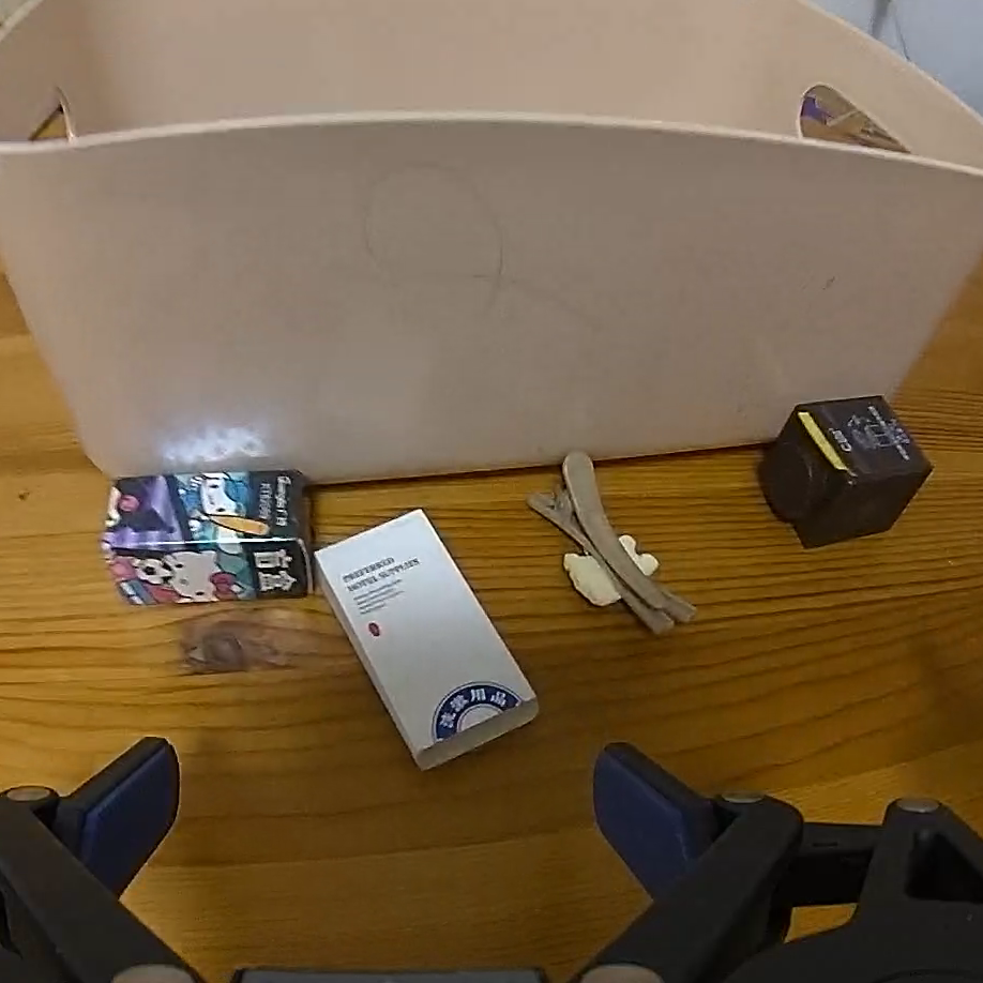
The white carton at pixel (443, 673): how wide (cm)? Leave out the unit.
3.1
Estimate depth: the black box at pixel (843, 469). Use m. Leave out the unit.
0.198
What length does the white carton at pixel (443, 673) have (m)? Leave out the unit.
0.060
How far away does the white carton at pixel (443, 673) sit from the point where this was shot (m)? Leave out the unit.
0.179
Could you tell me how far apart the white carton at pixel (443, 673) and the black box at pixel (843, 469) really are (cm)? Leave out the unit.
12.7
